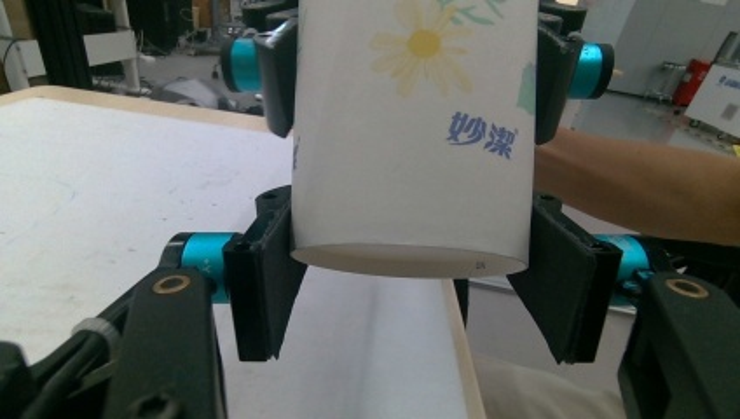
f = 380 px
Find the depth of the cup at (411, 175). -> 6.2 cm.
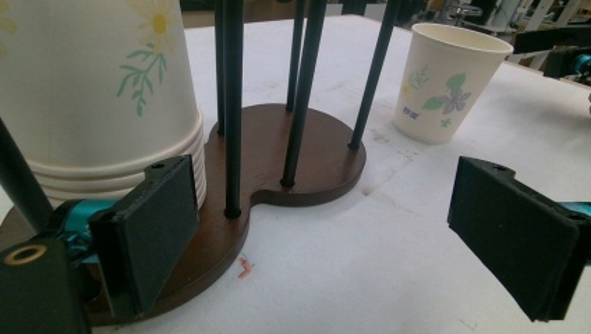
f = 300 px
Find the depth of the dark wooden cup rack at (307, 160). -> 19.4 cm.
